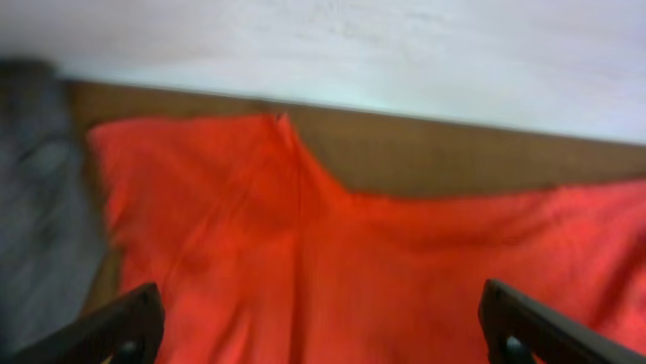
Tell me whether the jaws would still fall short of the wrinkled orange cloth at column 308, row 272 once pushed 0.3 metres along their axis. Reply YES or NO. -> NO
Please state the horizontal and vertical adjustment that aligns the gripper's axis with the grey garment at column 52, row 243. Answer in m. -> left by 0.214 metres and down by 0.083 metres
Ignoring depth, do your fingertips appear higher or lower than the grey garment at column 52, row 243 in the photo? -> lower
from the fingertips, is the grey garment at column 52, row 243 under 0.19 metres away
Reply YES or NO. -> NO
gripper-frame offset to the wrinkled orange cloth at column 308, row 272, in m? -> left by 0.014 metres, down by 0.137 metres and forward by 0.167 metres
